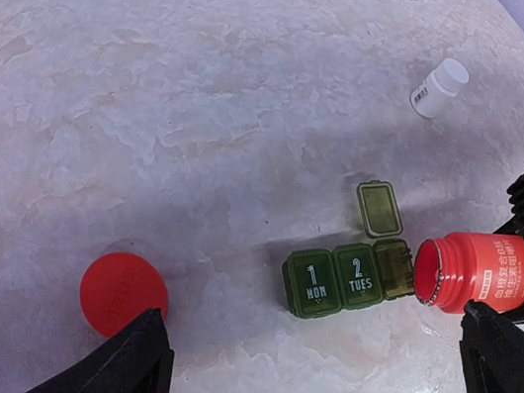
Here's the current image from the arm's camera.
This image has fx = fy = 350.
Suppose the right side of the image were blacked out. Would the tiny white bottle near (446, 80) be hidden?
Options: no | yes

yes

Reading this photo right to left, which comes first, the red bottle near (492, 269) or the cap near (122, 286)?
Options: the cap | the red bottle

the red bottle

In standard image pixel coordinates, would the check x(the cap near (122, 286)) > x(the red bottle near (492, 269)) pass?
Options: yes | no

no

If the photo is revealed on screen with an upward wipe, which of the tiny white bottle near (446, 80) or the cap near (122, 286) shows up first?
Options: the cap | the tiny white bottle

the cap

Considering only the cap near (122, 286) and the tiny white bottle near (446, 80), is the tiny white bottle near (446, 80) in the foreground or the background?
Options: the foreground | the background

the background

